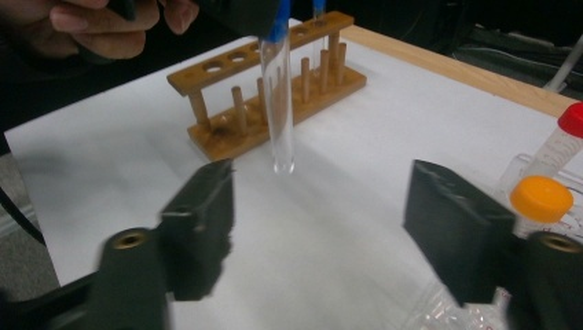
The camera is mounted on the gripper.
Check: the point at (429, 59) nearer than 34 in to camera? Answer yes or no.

yes

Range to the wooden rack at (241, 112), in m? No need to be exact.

0.31 m

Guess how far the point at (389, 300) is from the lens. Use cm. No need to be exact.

22 cm

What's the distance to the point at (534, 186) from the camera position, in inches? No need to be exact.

5 in

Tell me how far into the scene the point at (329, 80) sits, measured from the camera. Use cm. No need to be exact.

40 cm

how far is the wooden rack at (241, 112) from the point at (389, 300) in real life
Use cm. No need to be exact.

22 cm

